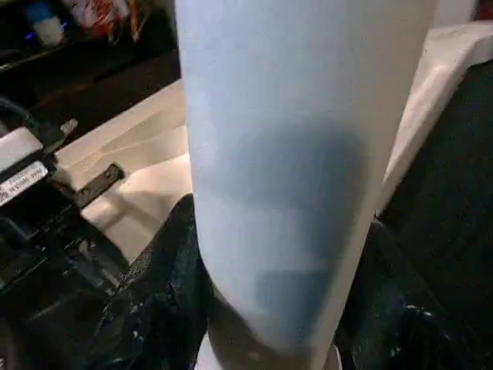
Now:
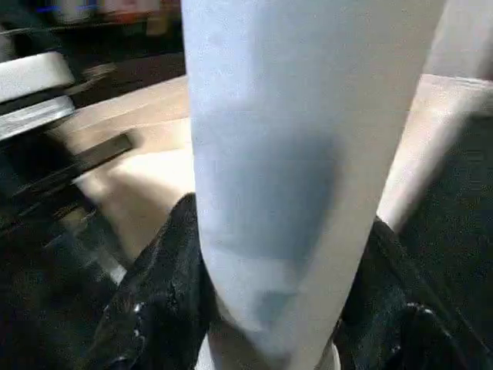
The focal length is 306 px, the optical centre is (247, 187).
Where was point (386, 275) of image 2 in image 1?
on the gripper
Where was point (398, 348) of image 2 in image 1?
on the gripper
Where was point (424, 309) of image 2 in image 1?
on the gripper
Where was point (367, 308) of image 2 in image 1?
on the gripper
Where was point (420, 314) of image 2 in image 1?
on the gripper
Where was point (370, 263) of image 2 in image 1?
on the gripper
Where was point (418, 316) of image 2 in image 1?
on the gripper
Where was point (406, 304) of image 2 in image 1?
on the gripper
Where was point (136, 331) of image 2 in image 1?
on the gripper
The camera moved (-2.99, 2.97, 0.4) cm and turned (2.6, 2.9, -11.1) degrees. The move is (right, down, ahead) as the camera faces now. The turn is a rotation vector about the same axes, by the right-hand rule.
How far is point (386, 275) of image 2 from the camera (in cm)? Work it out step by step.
Same point in image 1: it moves with the camera, so can't triangulate
Estimated depth ≈ 6.6 cm
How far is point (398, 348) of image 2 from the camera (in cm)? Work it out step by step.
Same point in image 1: it moves with the camera, so can't triangulate
Estimated depth ≈ 6.1 cm
